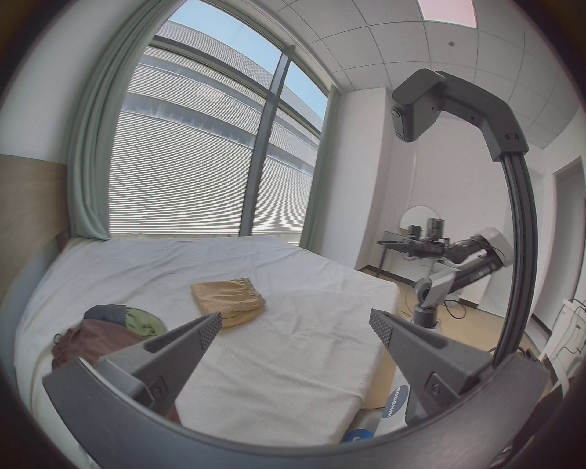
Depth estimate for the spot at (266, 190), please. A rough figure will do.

181 cm

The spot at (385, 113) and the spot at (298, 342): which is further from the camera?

The spot at (385, 113)

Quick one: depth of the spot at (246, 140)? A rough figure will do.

152 cm

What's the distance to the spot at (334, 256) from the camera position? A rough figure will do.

231 cm

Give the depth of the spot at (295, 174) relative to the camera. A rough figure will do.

207 cm

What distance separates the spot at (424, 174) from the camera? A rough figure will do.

205 cm

